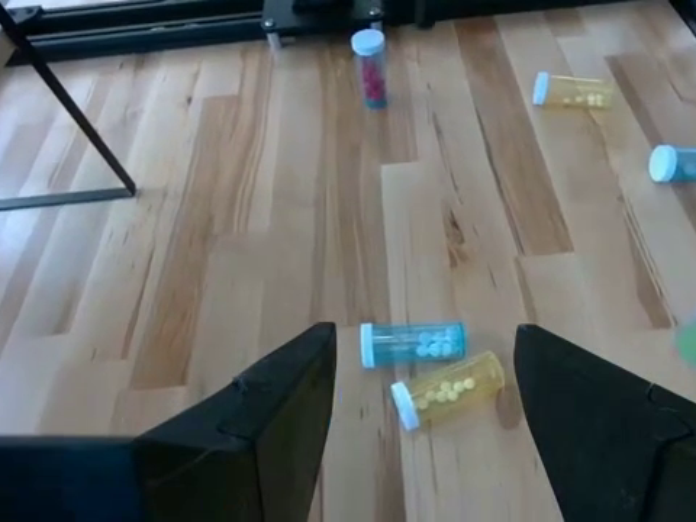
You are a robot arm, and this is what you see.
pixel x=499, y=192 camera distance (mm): 350
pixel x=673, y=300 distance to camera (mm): 281
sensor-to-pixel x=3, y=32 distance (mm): 286
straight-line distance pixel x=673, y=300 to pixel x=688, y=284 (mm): 17
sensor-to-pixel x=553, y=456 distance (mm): 84
